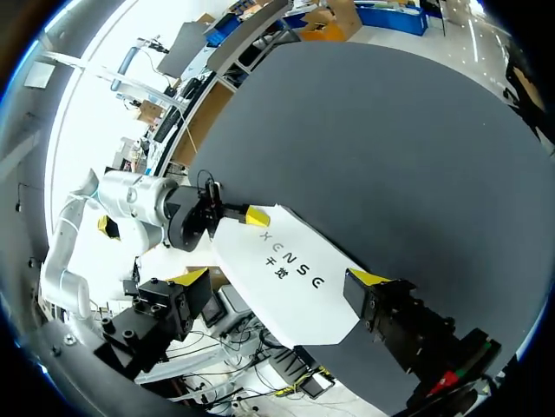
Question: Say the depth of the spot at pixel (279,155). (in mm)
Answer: 403

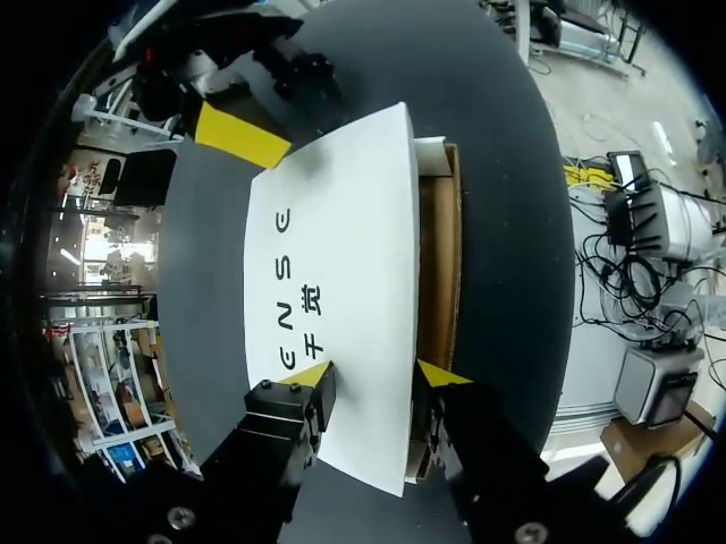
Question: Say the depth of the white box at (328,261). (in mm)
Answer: 117

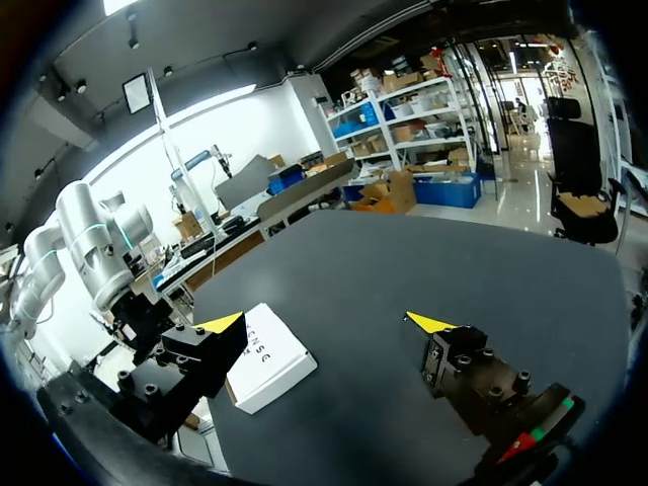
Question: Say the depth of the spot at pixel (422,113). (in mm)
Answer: 2048

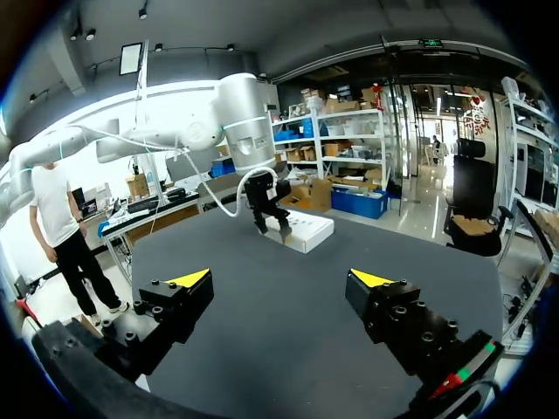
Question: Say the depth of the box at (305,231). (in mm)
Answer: 499

